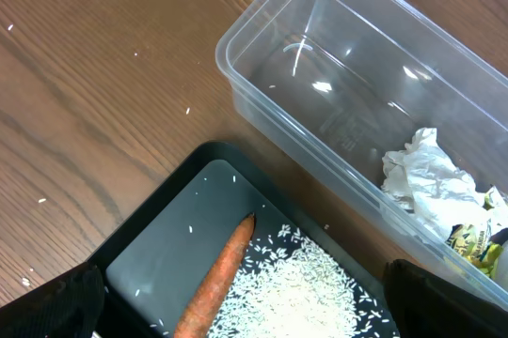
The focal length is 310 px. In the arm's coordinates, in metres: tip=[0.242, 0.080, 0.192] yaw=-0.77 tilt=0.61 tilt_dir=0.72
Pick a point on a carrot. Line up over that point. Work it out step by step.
Carrot: at (202, 309)
Spot straight below the gripper: (227, 237)
Gap right in the picture ~ -0.021 m
Gap up in the picture ~ -0.060 m
Picture right, in the arm's axes = (cos(yaw), sin(yaw)) = (cos(-0.77), sin(-0.77)) = (0.718, -0.696)
Picture up, in the arm's axes = (-sin(yaw), cos(yaw)) = (0.696, 0.718)
Move = gap right * picture right + gap up * picture up = -0.021 * (0.718, -0.696) + (-0.060) * (0.696, 0.718) = (-0.057, -0.028) m
Goal = tip + move = (0.242, 0.080) + (-0.057, -0.028) = (0.185, 0.052) m
Length of the move = sqrt((-0.057)**2 + (-0.028)**2) = 0.064 m
Already lined up (within 0.02 m)? 0.064 >= 0.02, so no
